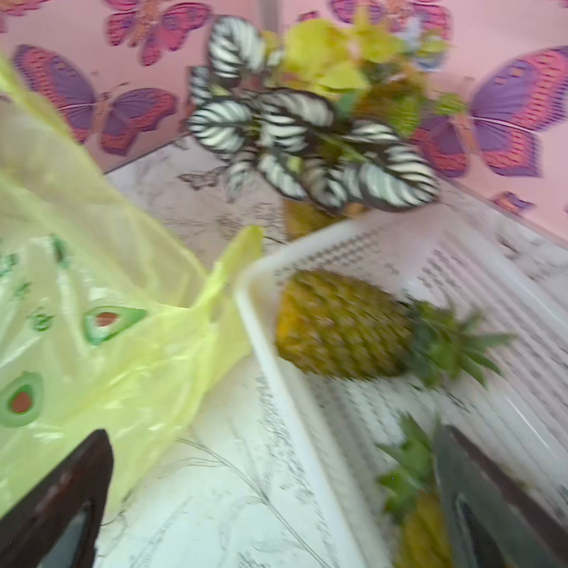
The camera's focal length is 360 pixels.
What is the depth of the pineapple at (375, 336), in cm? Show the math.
Physical size ~ 22.3 cm
Opposite edges: (279, 311), (498, 369)
Apparent size = sqrt((498 - 279)**2 + (369 - 311)**2) = 227 px
Depth = focal length * physical size / apparent size = 360 * 22.3 / 227 = 35.4 cm
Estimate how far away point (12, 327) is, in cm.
34.3
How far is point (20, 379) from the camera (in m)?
0.34
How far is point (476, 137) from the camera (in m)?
0.57
